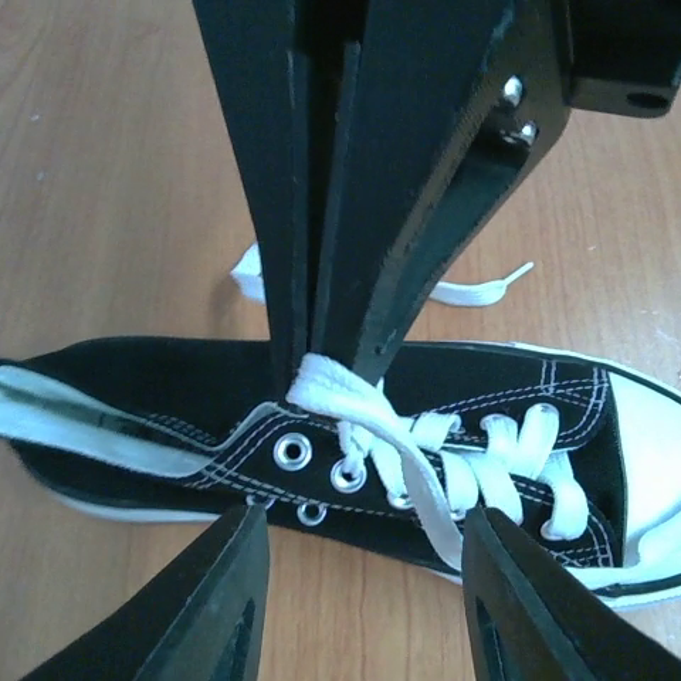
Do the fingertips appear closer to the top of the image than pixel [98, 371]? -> No.
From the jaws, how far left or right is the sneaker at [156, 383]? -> Left: 2.8 inches.
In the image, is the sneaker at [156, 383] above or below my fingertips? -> Above.
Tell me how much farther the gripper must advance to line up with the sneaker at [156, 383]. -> 3.5 inches.
